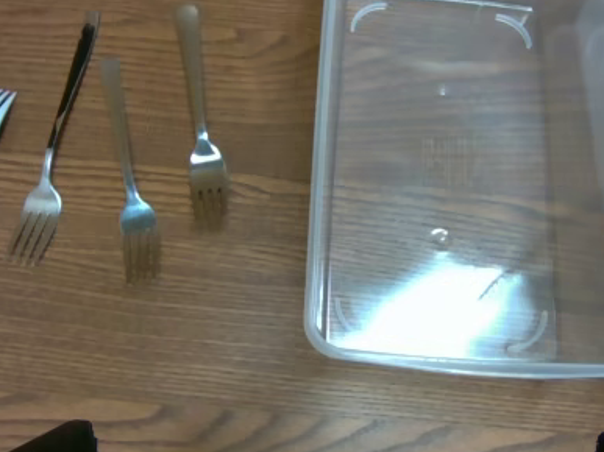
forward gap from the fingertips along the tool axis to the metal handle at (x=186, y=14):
14.4 inches
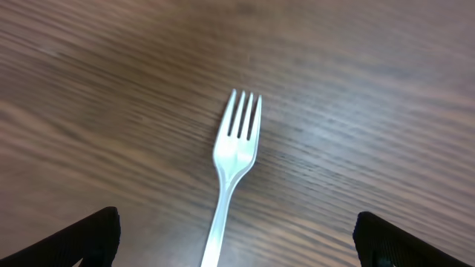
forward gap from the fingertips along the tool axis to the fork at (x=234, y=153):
2.5 inches
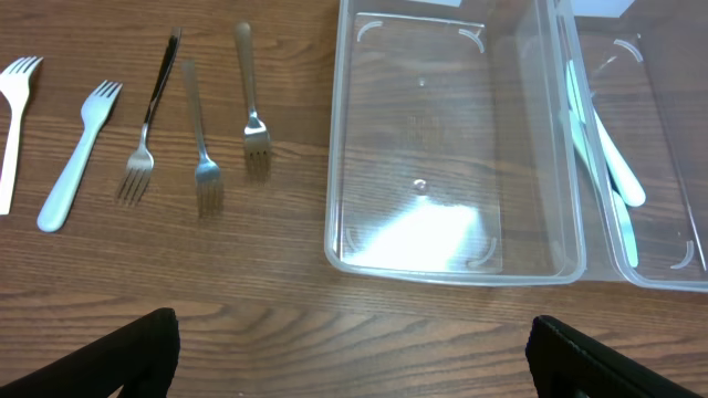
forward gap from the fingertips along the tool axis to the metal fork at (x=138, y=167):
9.8 inches
